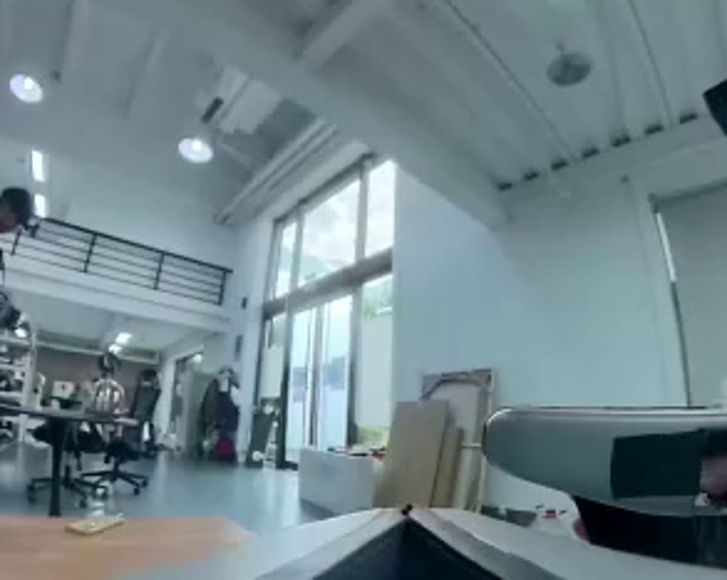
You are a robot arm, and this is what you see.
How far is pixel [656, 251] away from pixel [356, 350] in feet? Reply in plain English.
Close to 10.2 ft.
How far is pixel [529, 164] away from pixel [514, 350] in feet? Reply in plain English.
Close to 4.7 ft.
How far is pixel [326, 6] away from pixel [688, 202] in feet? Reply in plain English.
Close to 8.5 ft.
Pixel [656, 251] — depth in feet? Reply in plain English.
Around 6.7 ft.
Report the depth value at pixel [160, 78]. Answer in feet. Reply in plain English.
Roughly 14.3 ft from the viewpoint.
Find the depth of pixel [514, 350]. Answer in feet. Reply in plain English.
I'd estimate 8.5 ft.
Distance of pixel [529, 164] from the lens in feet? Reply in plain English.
That's 8.7 ft.
